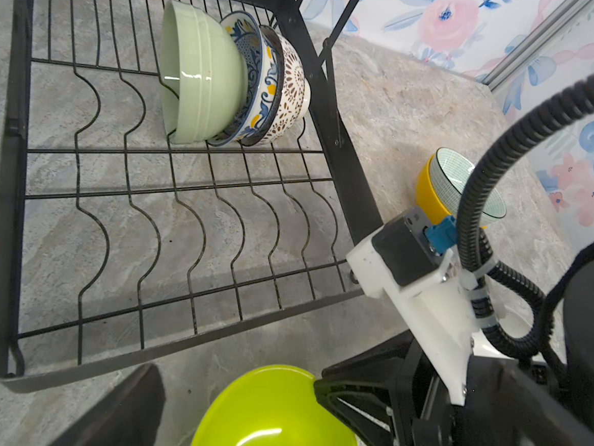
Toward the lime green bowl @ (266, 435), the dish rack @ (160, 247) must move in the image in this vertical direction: down.
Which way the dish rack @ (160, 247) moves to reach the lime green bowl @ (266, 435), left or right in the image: right.
